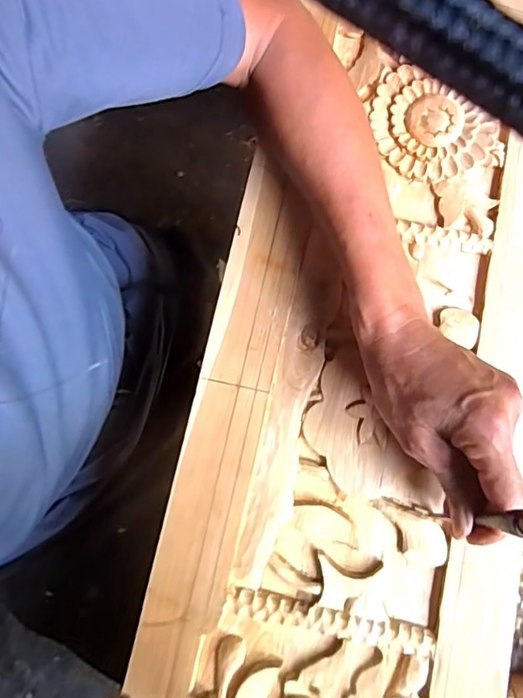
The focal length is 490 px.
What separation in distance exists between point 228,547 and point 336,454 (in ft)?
0.318

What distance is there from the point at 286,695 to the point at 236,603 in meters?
0.067

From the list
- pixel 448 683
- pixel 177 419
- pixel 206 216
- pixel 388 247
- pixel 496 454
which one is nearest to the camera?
pixel 496 454

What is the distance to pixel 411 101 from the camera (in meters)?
0.362

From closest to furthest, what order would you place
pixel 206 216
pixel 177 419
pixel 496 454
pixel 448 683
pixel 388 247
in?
pixel 496 454 → pixel 388 247 → pixel 448 683 → pixel 177 419 → pixel 206 216

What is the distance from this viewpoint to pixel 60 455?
0.456m

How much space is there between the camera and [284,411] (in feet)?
1.273

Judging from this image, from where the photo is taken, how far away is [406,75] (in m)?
0.361

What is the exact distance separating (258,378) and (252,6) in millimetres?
262

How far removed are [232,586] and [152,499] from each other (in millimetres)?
209

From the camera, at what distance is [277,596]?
15.61 inches

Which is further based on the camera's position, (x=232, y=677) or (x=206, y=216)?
(x=206, y=216)

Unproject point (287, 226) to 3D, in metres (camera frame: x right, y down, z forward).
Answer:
(0.022, -0.102, 0.389)

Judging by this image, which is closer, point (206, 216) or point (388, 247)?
point (388, 247)

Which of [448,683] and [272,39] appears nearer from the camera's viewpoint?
[272,39]

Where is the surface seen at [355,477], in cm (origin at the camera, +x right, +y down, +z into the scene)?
(7.3, 8.8, 38.0)

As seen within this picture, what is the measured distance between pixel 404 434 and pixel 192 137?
2.696 feet

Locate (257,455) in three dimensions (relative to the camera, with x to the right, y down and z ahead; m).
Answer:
(0.003, 0.071, 0.394)

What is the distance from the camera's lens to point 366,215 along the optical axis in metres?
0.310

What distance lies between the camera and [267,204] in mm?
391

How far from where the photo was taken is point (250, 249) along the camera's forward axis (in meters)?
0.393

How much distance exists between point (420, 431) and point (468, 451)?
30 millimetres

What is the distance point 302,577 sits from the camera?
393 millimetres
